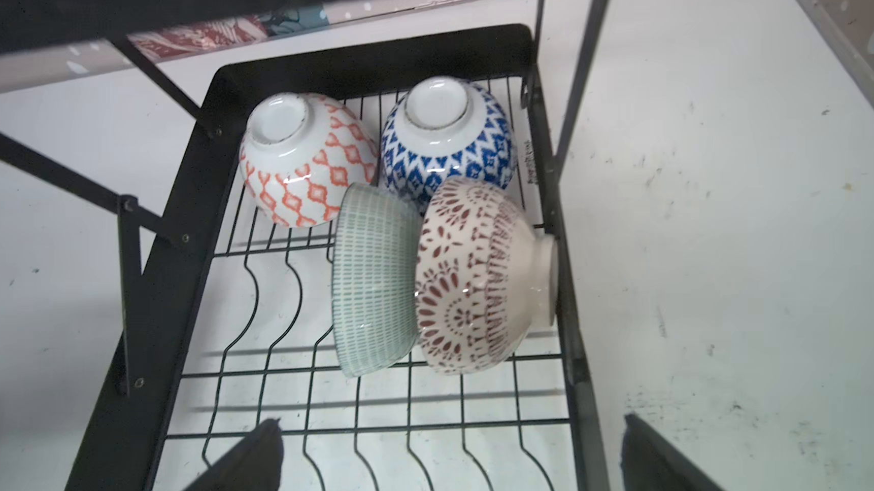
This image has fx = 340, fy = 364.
Is a right pan the correct fix for the dish rack near (178, 257) being off-centre?
No.

One statement says the dish rack near (178, 257) is right of the image centre; another says it is left. Which should be rejected, the second or the first?
The first.

